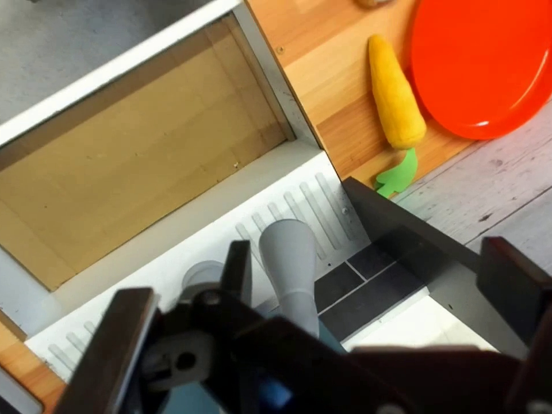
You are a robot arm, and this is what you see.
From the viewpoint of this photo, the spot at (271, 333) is 92 mm away.
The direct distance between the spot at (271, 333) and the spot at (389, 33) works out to 358 mm.
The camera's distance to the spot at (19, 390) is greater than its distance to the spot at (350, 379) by 325 mm.
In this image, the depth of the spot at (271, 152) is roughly 496 mm.
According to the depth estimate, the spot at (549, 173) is 354 mm from the camera.
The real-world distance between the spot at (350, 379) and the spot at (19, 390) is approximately 432 mm.
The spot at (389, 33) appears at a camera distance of 379 mm.
